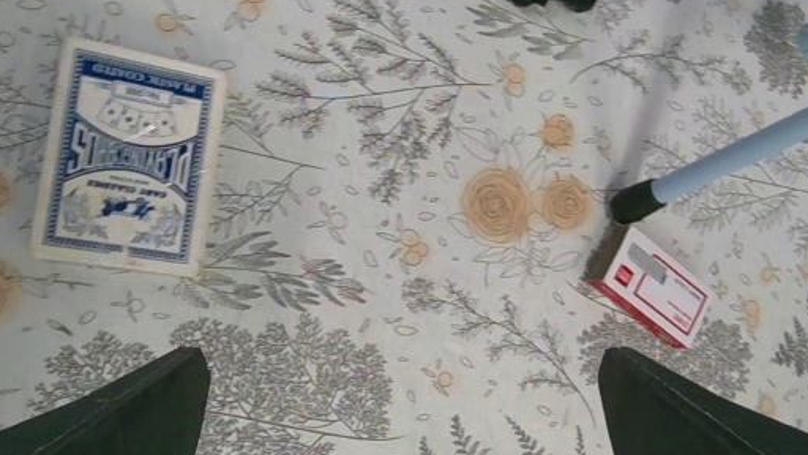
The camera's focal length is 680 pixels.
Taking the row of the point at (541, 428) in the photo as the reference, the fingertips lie above it.
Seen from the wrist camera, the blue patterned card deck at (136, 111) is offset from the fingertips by 113 mm left.
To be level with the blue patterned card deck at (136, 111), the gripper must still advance 146 mm.
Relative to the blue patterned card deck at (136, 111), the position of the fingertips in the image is lower.
